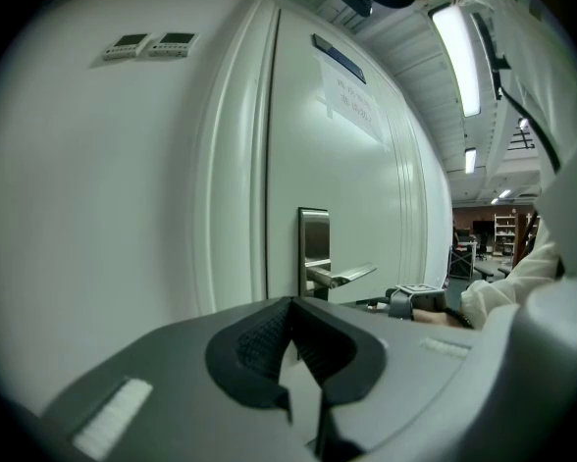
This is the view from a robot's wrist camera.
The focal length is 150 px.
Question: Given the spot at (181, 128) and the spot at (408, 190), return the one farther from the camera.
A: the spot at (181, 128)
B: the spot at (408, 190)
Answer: B: the spot at (408, 190)

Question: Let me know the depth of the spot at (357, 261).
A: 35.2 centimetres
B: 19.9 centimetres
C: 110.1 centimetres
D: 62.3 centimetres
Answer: A: 35.2 centimetres

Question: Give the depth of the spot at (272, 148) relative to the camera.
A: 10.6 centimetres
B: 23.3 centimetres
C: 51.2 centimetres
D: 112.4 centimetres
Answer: B: 23.3 centimetres

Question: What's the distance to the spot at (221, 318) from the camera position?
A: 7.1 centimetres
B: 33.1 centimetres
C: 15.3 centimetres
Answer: A: 7.1 centimetres

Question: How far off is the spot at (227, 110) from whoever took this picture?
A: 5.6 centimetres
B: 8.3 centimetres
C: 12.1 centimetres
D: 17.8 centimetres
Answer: D: 17.8 centimetres

